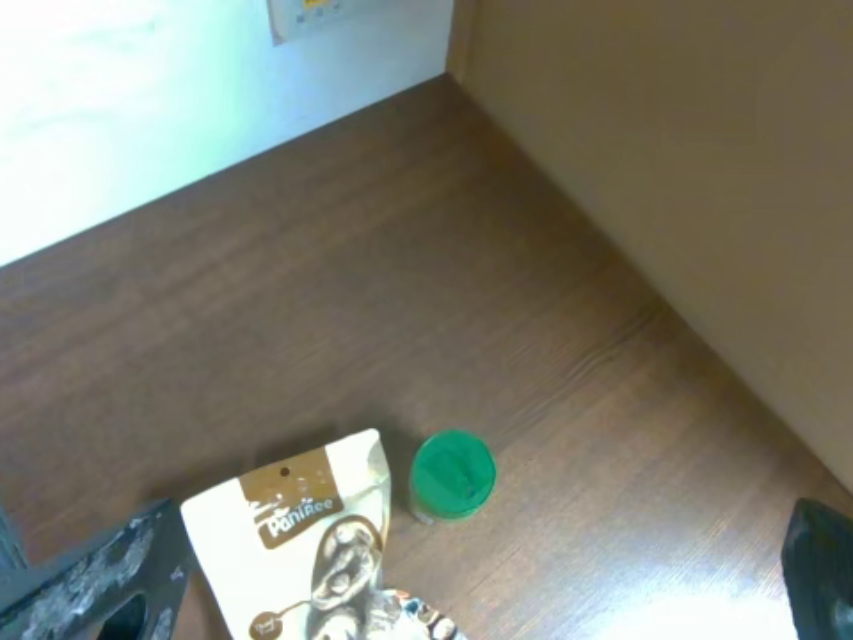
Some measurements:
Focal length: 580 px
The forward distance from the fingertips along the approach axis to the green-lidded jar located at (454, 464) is 29 cm.
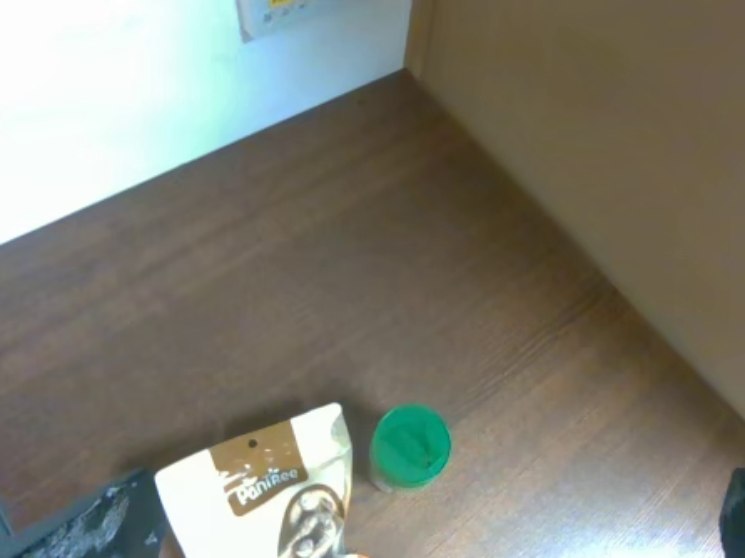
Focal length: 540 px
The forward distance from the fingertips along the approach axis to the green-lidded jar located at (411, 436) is 29 cm.
